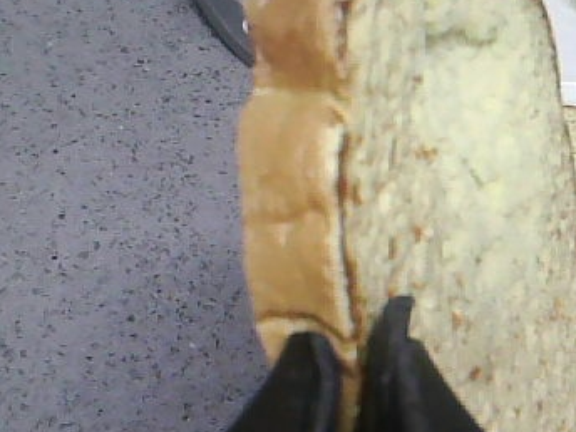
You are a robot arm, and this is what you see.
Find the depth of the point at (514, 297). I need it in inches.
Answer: Roughly 6.3 inches from the viewpoint.
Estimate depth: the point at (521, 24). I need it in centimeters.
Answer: Roughly 16.3 centimeters.
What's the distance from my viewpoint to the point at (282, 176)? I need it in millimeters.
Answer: The camera is 118 millimeters from the point at (282, 176).
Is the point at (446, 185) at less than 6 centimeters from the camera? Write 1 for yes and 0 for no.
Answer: 0
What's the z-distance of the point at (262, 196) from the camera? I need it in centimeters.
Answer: 12.1 centimeters or so.
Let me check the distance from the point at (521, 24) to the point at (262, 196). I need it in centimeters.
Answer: ~7.5 centimeters
